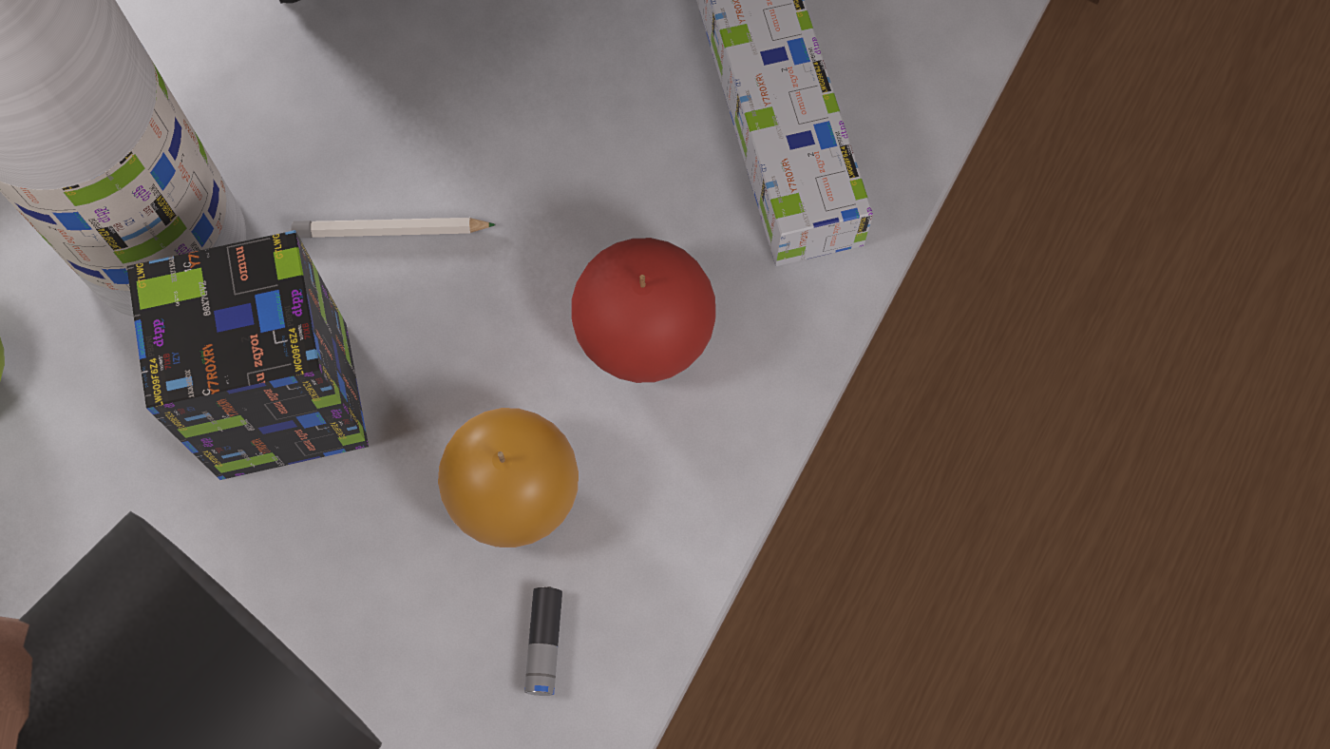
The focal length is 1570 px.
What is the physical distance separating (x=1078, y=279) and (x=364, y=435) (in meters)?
1.150

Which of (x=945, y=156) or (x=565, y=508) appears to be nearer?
(x=565, y=508)

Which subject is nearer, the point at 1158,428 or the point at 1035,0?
the point at 1035,0

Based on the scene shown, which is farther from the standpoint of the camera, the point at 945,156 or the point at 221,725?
the point at 945,156

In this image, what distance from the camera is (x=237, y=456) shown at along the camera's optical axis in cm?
76.1

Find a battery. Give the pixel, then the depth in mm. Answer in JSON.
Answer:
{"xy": [543, 642], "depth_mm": 749}

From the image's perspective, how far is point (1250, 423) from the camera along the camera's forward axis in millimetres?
1697

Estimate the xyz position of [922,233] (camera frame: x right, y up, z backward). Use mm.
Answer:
(137, 75, -834)

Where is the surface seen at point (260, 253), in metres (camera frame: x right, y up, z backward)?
(-0.180, 0.054, -0.699)

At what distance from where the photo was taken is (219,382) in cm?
67.9

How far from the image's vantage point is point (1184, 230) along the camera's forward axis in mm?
1770

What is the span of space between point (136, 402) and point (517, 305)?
0.200 metres

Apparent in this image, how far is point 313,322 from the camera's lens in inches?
27.27

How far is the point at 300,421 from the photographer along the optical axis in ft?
2.416

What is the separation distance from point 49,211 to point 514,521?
9.75 inches

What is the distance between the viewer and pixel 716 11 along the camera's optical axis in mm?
829

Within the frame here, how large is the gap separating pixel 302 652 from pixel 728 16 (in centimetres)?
39.0

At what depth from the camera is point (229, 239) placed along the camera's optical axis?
0.804 metres
